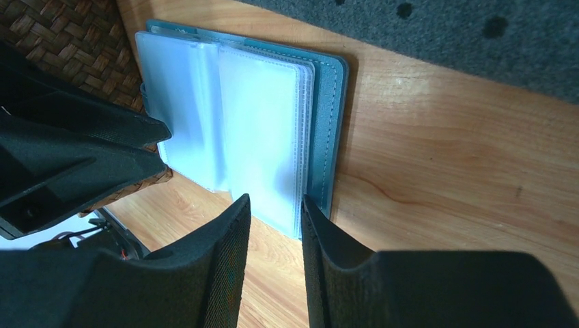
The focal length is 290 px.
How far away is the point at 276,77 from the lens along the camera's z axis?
5.08 inches

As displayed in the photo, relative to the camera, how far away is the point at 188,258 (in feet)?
0.232

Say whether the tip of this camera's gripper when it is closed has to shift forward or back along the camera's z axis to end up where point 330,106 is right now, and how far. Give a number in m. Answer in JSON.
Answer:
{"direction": "back", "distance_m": 0.027}

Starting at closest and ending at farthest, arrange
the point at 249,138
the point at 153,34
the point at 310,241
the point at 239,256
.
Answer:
the point at 310,241 < the point at 239,256 < the point at 249,138 < the point at 153,34

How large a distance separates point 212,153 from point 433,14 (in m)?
0.145

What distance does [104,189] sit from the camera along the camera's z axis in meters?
0.170

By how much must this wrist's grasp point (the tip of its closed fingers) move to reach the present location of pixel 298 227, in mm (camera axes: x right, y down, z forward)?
(12, 16, 12)

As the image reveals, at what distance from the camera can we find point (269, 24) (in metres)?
0.134

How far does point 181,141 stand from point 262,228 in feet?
0.278

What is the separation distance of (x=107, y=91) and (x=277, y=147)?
166mm

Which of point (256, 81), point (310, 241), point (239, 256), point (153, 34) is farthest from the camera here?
point (153, 34)

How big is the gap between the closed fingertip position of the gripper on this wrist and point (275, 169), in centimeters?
1.6

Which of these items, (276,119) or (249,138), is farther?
(249,138)

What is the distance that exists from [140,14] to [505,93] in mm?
228

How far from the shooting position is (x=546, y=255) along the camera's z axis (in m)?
0.092

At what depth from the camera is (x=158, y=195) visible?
0.330 metres

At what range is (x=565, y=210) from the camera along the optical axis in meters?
0.085

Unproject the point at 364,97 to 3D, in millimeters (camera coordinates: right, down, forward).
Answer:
(31, -25, 115)

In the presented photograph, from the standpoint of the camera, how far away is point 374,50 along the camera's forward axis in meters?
0.105

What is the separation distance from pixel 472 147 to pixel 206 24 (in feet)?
0.476

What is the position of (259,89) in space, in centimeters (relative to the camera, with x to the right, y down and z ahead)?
(-1.3, -3.4, 14.0)

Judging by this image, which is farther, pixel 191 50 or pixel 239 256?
pixel 191 50

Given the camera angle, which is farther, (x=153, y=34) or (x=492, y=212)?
(x=153, y=34)

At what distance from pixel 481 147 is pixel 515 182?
0.047ft

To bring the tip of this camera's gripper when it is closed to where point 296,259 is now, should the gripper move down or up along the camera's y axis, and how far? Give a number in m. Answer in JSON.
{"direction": "down", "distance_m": 0.043}

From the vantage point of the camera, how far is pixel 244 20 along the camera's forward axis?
0.469 feet

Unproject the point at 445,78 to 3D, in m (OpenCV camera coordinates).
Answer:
(0.051, -0.027, 0.093)
